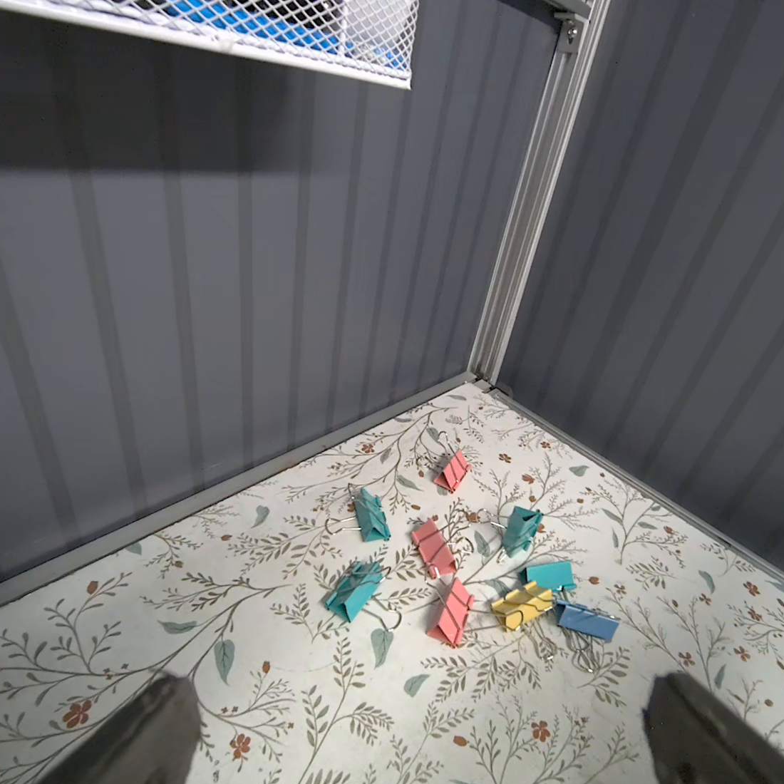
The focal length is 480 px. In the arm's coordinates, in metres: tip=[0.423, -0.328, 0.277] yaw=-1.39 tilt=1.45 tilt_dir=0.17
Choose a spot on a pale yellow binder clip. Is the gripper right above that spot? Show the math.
Pale yellow binder clip: at (527, 601)
Where the gripper would land: below the picture
Error right in the picture ≈ 0.129 m
Error up in the picture ≈ 0.214 m
Picture right, in the arm's axes = (cos(yaw), sin(yaw)) = (cos(-1.39), sin(-1.39)) = (0.180, -0.984)
Picture up, in the arm's axes = (-sin(yaw), cos(yaw)) = (0.984, 0.180)
Move = error right · picture right + error up · picture up = 0.129 · (0.180, -0.984) + 0.214 · (0.984, 0.180) = (0.234, -0.088) m
New position = tip + move = (0.423, -0.328) + (0.234, -0.088) = (0.657, -0.416) m
Distance to move = √(0.234² + (-0.088)²) = 0.250 m
Lined up (within 0.02 m)? 0.250 ≥ 0.02, so no
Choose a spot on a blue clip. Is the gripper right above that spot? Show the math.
Blue clip: at (356, 589)
Where the gripper would land: below the picture
Error right in the picture ≈ -0.018 m
Error up in the picture ≈ 0.211 m
Picture right, in the arm's axes = (cos(yaw), sin(yaw)) = (cos(-1.39), sin(-1.39)) = (0.180, -0.984)
Picture up, in the arm's axes = (-sin(yaw), cos(yaw)) = (0.984, 0.180)
Move = error right · picture right + error up · picture up = -0.018 · (0.180, -0.984) + 0.211 · (0.984, 0.180) = (0.204, 0.056) m
New position = tip + move = (0.423, -0.328) + (0.204, 0.056) = (0.627, -0.272) m
Distance to move = √(0.204² + 0.056²) = 0.212 m
Lined up (within 0.02 m)? 0.212 ≥ 0.02, so no
